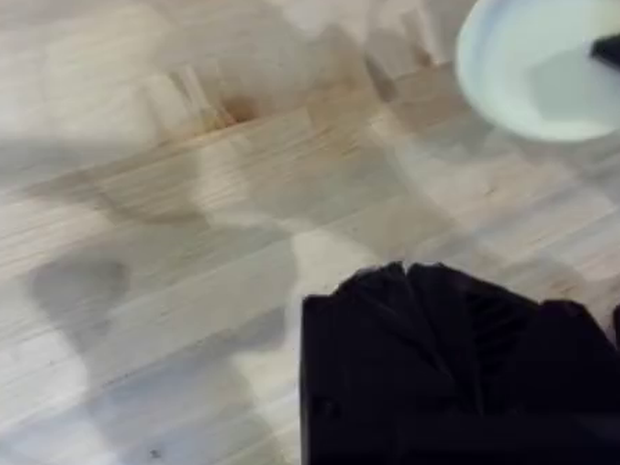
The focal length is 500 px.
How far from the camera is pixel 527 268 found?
48.9 cm

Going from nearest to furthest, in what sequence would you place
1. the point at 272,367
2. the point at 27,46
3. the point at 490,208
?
the point at 27,46, the point at 272,367, the point at 490,208

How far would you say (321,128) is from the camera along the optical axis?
0.390m

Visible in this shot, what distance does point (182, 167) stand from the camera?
34.8 cm

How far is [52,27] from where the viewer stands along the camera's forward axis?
30.8 centimetres

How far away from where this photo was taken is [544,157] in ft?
1.610

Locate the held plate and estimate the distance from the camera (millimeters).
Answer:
(544, 60), 298 millimeters

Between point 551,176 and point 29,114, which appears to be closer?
point 29,114

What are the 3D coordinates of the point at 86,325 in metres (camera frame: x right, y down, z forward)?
(-0.148, 0.061, 0.328)

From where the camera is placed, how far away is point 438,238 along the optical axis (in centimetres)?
44.4

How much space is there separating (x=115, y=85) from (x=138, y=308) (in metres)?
0.149

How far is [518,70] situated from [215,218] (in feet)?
0.707

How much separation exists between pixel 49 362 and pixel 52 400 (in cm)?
2.5

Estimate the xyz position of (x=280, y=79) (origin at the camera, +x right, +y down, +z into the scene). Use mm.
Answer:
(-22, -113, 374)

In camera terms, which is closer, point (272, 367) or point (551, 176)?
point (272, 367)

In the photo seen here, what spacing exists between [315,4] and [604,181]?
13.76 inches

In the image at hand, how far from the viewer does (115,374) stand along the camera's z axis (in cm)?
33.7

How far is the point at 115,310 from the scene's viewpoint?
1.099 ft
